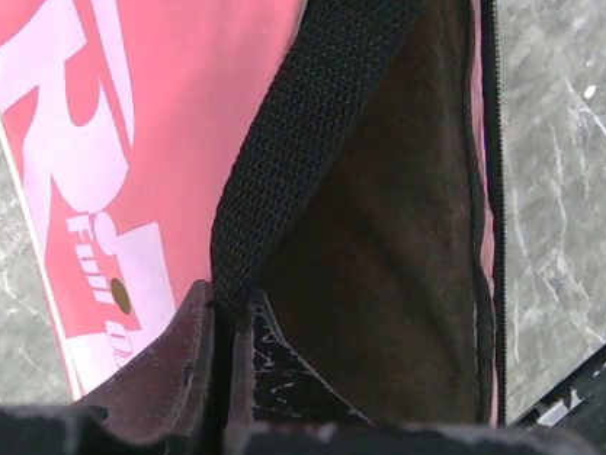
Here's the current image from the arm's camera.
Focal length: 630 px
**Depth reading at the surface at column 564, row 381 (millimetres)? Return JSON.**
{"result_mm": 395}

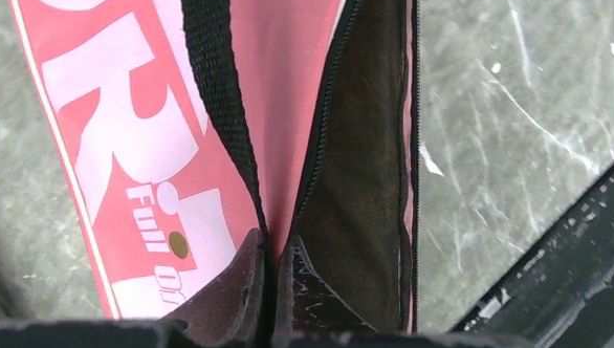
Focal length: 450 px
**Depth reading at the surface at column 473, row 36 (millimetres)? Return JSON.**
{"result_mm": 337}

